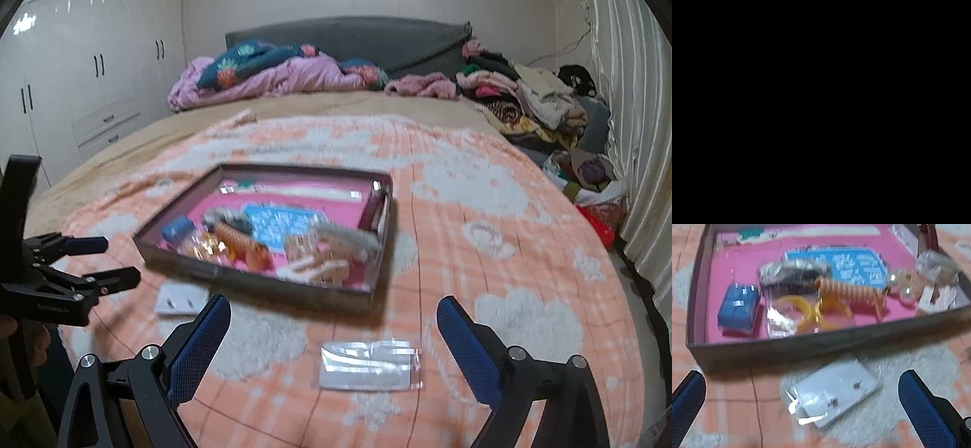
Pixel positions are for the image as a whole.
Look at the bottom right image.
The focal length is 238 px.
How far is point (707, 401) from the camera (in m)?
0.170
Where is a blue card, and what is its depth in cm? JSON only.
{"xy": [847, 264], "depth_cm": 28.5}
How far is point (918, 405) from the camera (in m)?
0.086
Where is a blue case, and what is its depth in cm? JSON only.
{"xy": [739, 308], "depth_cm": 19.8}
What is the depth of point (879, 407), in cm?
17.8
